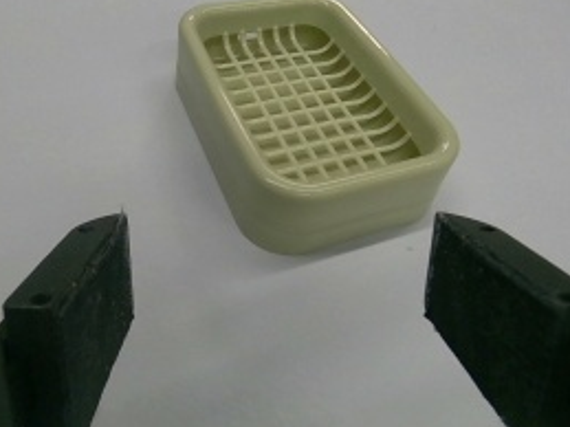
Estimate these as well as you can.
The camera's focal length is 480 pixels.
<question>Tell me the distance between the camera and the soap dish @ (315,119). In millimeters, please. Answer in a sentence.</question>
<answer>The distance between the lens and the soap dish @ (315,119) is 210 millimeters.</answer>
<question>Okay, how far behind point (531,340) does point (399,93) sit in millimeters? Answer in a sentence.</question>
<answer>Point (399,93) is more remote from the camera than point (531,340) by 127 millimeters.</answer>
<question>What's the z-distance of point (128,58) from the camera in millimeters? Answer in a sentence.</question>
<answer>Point (128,58) lies at roughly 235 millimeters from the camera.</answer>
